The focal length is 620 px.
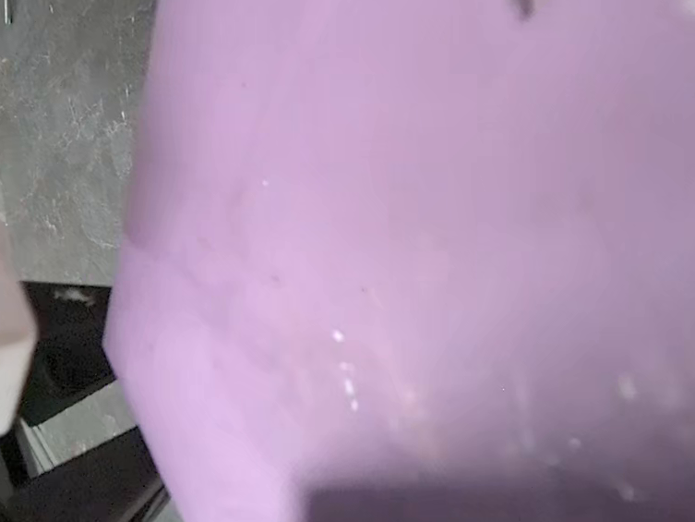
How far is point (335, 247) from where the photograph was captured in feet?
0.240

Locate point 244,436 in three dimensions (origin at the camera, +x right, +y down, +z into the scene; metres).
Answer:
(-0.017, 0.026, 0.100)

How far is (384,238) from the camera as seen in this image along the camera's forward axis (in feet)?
0.219

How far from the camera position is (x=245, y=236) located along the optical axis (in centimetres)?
8.8

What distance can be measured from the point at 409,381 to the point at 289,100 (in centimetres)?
3.4

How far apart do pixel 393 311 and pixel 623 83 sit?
32 mm

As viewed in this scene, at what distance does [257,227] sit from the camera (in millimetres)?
85

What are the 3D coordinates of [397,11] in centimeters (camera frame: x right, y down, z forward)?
(0.4, -2.3, 5.9)

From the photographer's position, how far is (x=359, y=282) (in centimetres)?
7.2

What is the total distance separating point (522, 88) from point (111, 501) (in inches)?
5.05

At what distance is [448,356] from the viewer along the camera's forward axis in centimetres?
6.5

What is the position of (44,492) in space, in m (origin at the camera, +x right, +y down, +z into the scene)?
(-0.067, 0.047, 0.133)

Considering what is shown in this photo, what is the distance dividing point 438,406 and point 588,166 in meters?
0.029

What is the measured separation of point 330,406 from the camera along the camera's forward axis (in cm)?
8.2

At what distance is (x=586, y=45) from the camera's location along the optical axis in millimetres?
49

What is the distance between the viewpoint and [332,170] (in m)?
0.072
